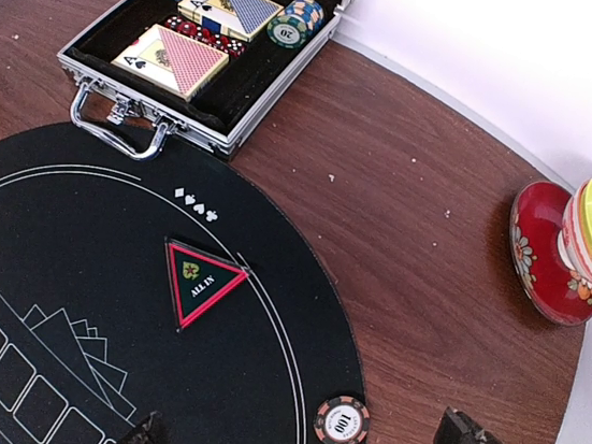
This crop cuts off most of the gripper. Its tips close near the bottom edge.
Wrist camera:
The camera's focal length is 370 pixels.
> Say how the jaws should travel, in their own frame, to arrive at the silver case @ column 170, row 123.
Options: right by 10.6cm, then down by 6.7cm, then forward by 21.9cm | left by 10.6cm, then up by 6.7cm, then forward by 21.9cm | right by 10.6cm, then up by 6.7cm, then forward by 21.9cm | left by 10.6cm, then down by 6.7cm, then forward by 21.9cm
left by 10.6cm, then up by 6.7cm, then forward by 21.9cm
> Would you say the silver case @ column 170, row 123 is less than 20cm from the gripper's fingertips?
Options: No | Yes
No
